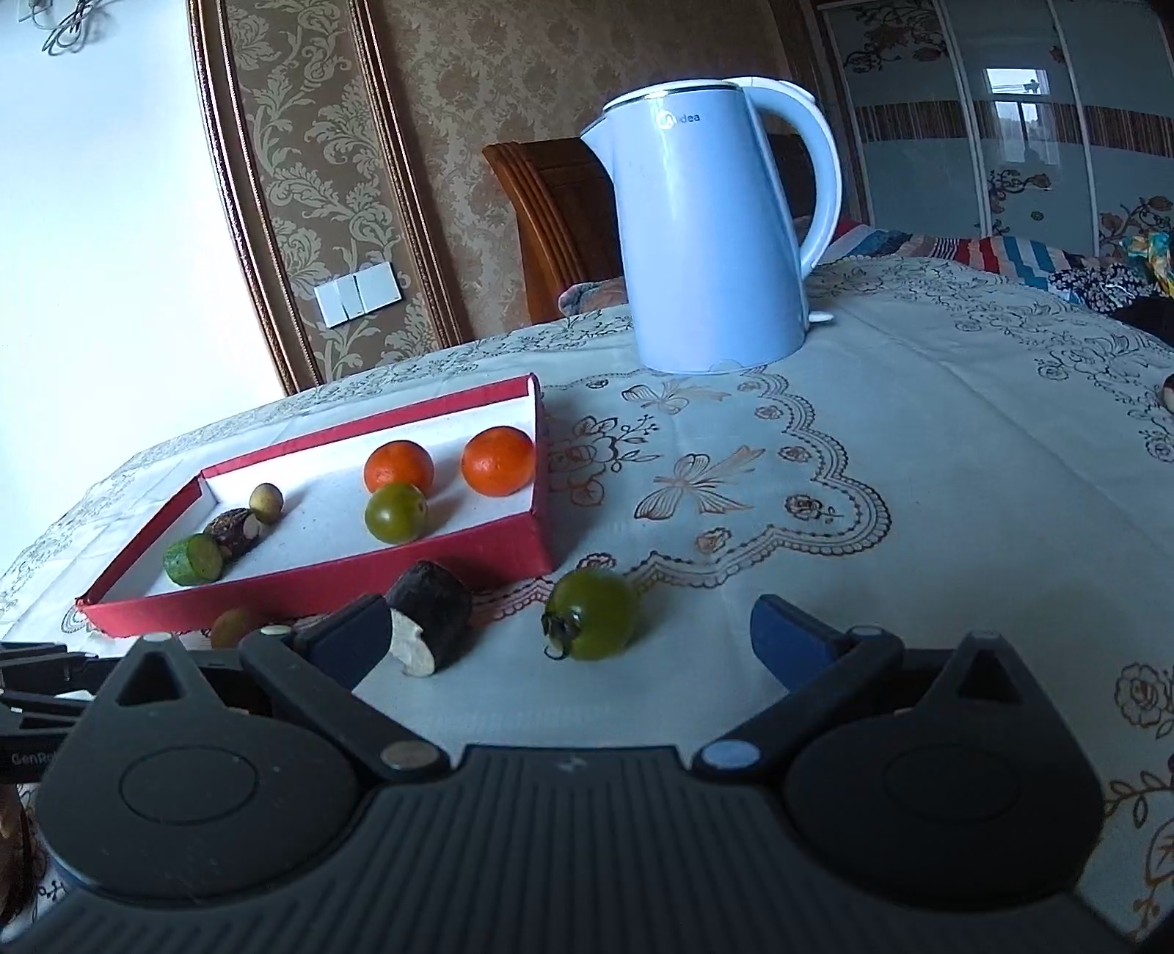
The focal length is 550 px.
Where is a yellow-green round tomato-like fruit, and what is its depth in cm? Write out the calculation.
Location: (588, 621)
Opposite edges: (544, 613), (637, 613)
Span in pixels = 637 - 544 = 93 px
True span: about 3.2 cm
Depth = focal length * true span / span in pixels = 550 * 3.2 / 93 = 18.9 cm
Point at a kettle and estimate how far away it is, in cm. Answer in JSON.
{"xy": [715, 263], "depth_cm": 38.1}
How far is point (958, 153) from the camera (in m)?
2.25
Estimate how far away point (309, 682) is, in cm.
6.9
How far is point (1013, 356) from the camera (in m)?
0.31
